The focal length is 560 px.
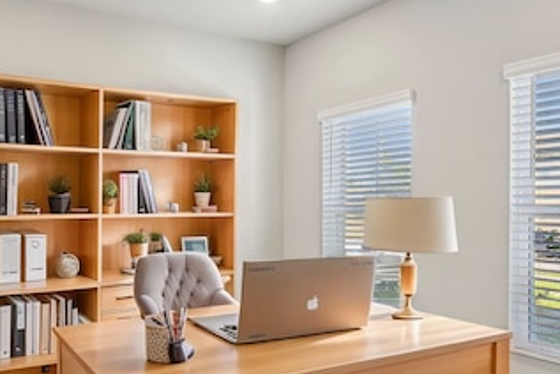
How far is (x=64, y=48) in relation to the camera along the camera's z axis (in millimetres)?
3432

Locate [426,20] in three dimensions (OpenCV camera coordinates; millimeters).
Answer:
(807, -921, 3166)

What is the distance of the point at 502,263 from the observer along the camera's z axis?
274 cm

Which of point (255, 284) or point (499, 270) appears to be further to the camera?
point (499, 270)

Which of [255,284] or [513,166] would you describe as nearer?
[255,284]

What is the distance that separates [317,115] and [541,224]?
1.82 m

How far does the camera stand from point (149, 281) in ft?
8.45

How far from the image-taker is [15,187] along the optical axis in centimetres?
304

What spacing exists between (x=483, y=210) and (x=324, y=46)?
1733 mm

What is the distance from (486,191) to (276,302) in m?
1.49

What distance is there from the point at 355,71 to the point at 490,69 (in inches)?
40.2

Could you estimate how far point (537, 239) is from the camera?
2.65m

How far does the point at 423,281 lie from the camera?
3133 millimetres

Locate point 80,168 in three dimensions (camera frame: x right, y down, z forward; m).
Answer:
(-1.24, -0.11, 3.43)

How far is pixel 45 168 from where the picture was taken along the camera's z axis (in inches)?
131

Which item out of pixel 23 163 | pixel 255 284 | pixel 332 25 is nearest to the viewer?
pixel 255 284

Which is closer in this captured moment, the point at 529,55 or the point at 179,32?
the point at 529,55

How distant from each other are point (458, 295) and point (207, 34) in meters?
2.45

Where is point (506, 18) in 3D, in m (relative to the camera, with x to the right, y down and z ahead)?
(1.08, -0.81, 2.76)

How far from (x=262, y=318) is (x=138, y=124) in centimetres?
203

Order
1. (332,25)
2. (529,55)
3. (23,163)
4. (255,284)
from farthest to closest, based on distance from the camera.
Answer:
(332,25)
(23,163)
(529,55)
(255,284)

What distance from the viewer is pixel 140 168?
370cm

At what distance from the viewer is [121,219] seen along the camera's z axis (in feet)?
11.8
